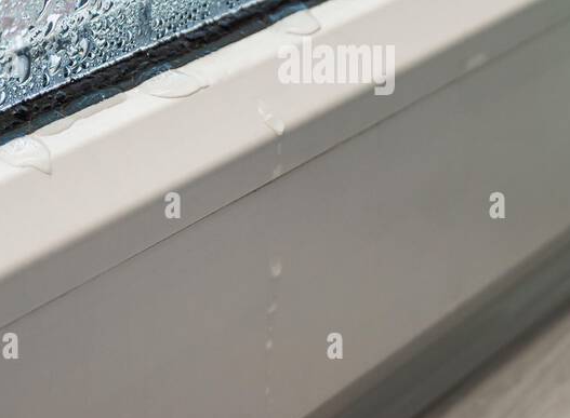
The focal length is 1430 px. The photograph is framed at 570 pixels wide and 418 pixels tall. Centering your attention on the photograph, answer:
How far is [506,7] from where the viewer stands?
46 cm

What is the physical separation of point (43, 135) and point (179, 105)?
0.04 metres

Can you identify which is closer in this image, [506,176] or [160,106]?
[160,106]

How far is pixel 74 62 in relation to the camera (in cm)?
38

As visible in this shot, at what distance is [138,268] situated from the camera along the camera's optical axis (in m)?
0.36

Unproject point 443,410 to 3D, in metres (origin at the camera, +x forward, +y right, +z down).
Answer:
(0.50, 0.06, 0.07)

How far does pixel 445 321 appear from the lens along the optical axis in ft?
1.61

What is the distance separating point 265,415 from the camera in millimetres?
424

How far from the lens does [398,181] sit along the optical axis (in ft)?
1.45

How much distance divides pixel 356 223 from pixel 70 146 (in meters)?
0.11

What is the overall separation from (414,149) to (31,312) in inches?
5.9

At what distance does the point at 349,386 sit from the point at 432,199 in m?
0.06

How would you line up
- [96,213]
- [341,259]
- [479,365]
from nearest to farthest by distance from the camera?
[96,213] → [341,259] → [479,365]

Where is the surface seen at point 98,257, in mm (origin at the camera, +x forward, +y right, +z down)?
(348, -45, 12)

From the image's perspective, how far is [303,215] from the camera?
41 cm

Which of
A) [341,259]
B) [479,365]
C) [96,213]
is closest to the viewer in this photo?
[96,213]

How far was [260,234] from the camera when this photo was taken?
0.40 m

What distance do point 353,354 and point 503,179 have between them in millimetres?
87

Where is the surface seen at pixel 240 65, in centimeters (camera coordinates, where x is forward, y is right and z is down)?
(40, -1, -4)

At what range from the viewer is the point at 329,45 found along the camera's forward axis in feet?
1.36

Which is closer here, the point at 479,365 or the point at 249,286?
the point at 249,286

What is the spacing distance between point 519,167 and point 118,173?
0.61 ft

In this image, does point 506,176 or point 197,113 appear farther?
point 506,176
